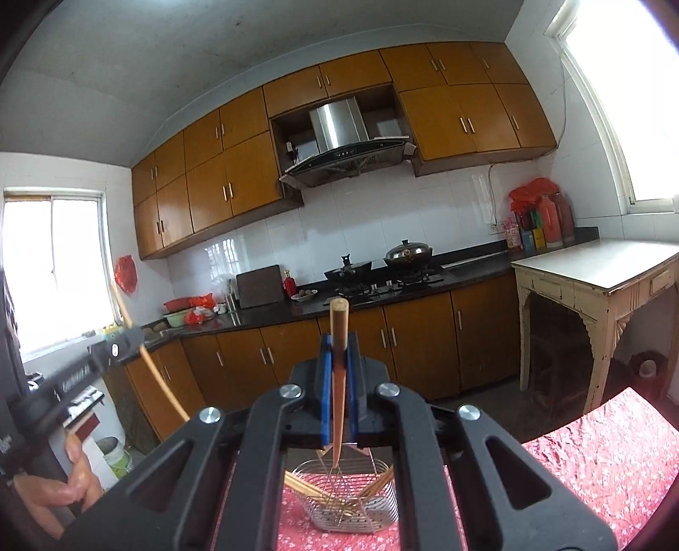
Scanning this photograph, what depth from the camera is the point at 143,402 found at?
117.2 cm

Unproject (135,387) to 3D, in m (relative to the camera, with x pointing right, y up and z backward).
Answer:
(-1.271, -0.694, -1.154)

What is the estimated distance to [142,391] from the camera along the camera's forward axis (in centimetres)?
119.7

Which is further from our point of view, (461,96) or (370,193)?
(370,193)

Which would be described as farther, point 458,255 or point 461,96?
point 458,255

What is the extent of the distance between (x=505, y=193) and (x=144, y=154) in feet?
10.572

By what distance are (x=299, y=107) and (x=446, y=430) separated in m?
1.889

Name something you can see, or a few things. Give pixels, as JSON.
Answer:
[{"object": "wire basket", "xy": [352, 500]}]

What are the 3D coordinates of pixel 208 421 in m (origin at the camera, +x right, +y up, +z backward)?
(-0.039, -0.043, -0.062)

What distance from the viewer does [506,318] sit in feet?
4.063

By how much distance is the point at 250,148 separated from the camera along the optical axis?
1.589 meters

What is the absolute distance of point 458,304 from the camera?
128.5 cm

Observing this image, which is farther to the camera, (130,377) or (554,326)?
(130,377)

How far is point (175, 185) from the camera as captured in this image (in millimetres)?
1752

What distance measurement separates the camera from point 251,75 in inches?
60.10

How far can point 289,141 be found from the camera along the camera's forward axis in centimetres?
184.8

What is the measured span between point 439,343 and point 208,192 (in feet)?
6.081

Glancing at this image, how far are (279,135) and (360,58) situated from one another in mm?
840
